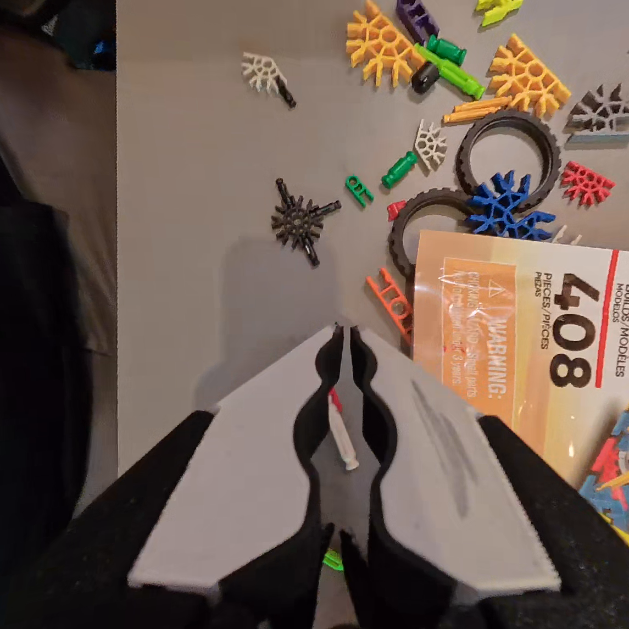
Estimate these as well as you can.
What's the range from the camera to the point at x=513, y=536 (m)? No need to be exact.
0.06 meters
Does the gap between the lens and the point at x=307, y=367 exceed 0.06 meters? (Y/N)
Y
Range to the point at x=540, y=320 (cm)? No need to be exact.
18 centimeters
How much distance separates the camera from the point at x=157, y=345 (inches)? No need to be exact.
8 inches
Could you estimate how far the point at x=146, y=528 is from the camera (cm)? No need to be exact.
7 centimeters
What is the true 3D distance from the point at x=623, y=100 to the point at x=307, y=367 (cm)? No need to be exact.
20 centimeters
